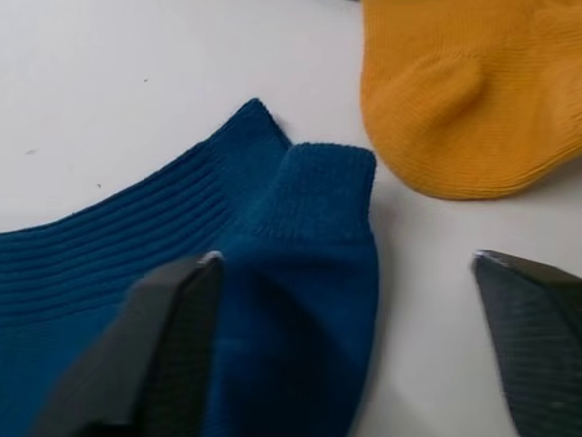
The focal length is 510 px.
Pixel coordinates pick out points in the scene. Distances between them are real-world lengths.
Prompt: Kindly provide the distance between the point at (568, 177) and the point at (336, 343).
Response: 2.4 inches

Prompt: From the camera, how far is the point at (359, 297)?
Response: 4.3 inches

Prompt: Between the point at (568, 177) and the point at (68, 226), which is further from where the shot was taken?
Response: The point at (68, 226)

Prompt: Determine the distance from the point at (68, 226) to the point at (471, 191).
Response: 4.6 inches

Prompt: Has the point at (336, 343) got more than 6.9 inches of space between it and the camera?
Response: No

